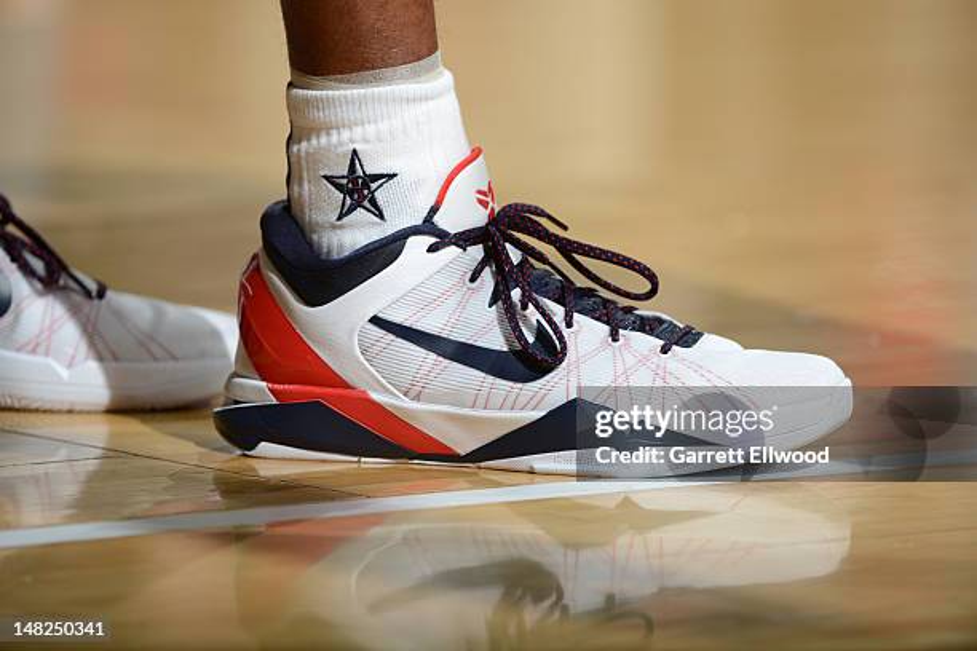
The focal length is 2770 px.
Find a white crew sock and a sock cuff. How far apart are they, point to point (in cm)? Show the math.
White crew sock: at (382, 147), depth ~ 141.2 cm
Sock cuff: at (372, 104), depth ~ 140.5 cm
Gap across the image ~ 2.2 cm
Depth gap = 141.2 - 140.5 = 0.7 cm
Distance = sqrt(gap across the image**2 + depth gap**2) = sqrt(2.2**2 + 0.7**2) = 2.3 cm
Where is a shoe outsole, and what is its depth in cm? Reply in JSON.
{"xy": [549, 431], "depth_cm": 138.9}
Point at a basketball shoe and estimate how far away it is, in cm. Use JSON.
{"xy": [479, 345], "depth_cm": 140.4}
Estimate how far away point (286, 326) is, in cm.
143.3
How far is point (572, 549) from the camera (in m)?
1.235
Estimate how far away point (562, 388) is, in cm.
139.1
